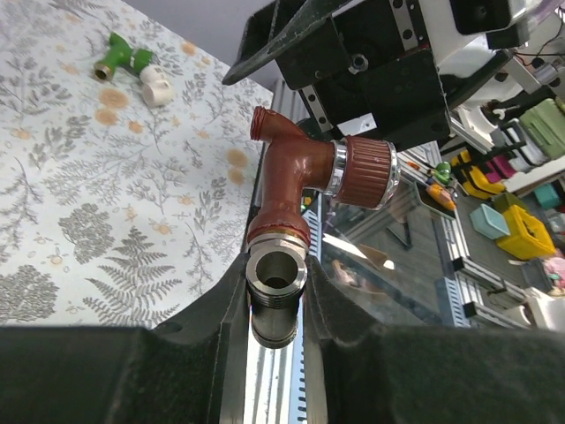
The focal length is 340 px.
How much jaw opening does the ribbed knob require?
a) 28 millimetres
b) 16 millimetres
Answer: a
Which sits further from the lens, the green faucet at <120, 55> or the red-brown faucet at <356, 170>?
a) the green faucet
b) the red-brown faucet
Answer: a
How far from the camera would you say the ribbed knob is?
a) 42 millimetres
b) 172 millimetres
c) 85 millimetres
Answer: b
